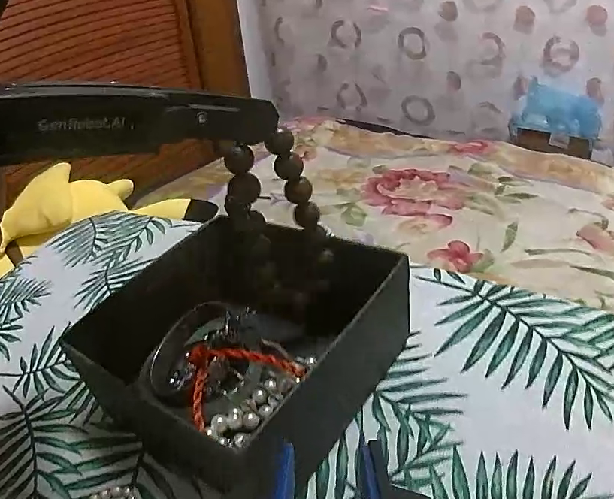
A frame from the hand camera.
Would the surface at x=7, y=410 be farther from the viewpoint than the surface at x=201, y=122? (Y/N) Y.
Which sits closer to the camera, the surface at x=392, y=155 or the surface at x=78, y=36, in this frame? The surface at x=78, y=36.
Of the two, the surface at x=387, y=21 and the surface at x=513, y=360, which one is farther back? The surface at x=387, y=21.
What's the depth of the surface at x=152, y=13 in this frame (millimeters)? 1145 millimeters.
